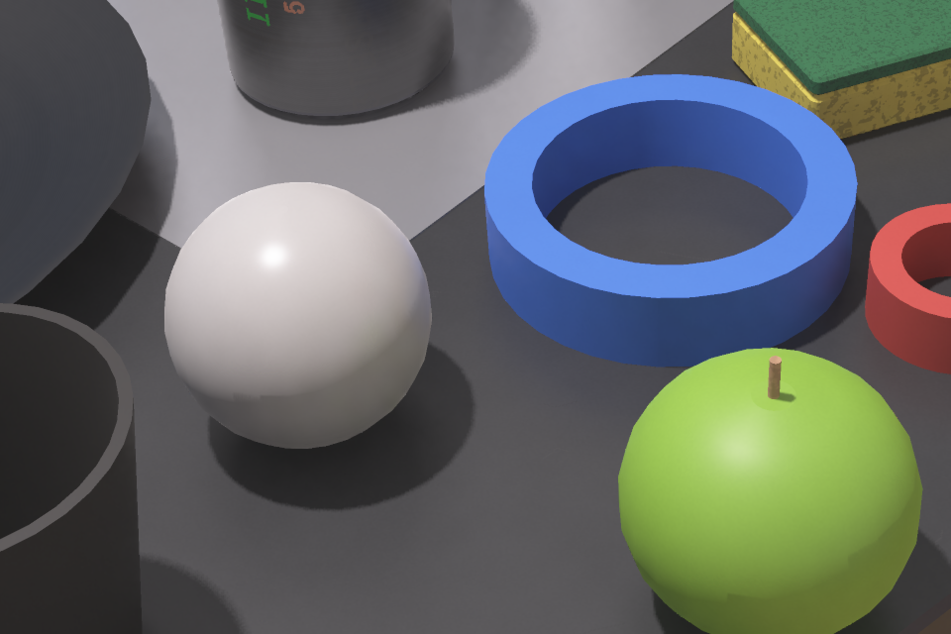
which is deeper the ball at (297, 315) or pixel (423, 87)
pixel (423, 87)
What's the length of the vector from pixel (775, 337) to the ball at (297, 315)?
135 millimeters
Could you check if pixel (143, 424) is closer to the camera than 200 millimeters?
no
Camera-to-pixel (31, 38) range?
611 millimeters
